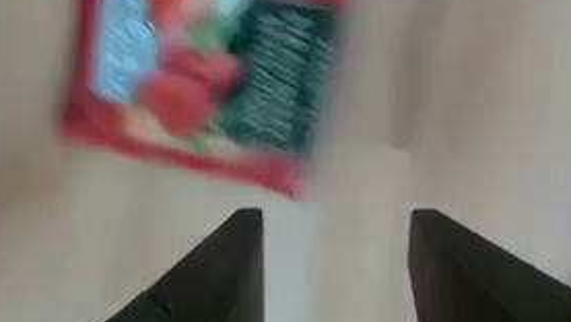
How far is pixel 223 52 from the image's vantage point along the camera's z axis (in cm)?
18.2

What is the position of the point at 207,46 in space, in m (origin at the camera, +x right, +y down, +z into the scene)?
(-0.022, -0.032, 0.183)

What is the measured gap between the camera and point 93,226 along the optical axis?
207 millimetres

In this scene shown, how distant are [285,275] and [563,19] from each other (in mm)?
105

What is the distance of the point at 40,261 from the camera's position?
8.38 inches

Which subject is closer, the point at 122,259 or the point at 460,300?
the point at 460,300

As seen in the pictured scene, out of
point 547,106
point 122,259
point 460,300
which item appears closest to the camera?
point 460,300

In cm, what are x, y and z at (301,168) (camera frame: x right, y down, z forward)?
(0.5, 0.2, 19.0)

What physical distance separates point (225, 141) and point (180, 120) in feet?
0.05

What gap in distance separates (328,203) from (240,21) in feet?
0.19

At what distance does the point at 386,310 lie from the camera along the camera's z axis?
201 millimetres

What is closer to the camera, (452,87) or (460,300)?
(460,300)

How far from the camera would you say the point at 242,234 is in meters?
0.10

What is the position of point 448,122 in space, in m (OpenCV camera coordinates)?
(0.044, -0.011, 0.183)

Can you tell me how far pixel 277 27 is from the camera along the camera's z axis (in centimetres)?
17.9

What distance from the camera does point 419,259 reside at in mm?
100

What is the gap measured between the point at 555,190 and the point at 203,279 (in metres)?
0.13

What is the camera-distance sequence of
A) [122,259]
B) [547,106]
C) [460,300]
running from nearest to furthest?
[460,300] < [547,106] < [122,259]

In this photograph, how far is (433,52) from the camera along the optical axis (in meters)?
0.18

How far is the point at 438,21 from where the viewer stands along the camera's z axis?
0.18m

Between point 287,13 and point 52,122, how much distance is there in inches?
3.11

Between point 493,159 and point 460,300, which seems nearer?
point 460,300

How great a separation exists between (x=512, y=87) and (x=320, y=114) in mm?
52
